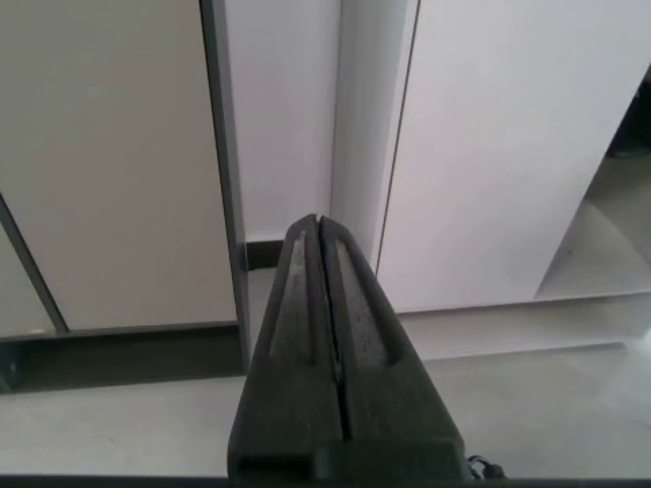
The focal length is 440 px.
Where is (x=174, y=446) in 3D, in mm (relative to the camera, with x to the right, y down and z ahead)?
(-207, 278, 581)

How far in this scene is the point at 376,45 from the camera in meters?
0.472

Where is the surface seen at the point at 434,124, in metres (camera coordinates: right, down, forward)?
(0.108, -0.120, 0.457)

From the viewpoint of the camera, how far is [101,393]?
62.3 centimetres

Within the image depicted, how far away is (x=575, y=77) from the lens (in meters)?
0.452

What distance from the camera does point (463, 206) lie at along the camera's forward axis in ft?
1.735

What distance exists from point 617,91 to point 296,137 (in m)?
0.415

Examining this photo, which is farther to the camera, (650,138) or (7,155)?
(650,138)

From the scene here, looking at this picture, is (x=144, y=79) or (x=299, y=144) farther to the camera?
(x=299, y=144)

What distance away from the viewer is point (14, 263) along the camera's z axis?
18.37 inches

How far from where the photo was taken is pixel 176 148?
1.393 feet

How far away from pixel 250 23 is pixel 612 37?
0.414 meters

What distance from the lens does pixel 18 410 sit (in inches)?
23.37

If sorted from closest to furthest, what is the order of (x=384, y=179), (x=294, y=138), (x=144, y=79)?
(x=144, y=79)
(x=384, y=179)
(x=294, y=138)

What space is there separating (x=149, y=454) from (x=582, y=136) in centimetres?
65.0

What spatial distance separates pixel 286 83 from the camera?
654 mm

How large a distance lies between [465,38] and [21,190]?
0.452m

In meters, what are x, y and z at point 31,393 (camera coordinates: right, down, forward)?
(-0.438, 0.224, 0.612)

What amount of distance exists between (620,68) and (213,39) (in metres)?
0.386

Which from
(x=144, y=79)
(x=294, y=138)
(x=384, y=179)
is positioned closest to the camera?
(x=144, y=79)

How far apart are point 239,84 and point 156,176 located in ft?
0.881

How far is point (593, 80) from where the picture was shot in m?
0.456

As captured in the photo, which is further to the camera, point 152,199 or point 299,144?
point 299,144
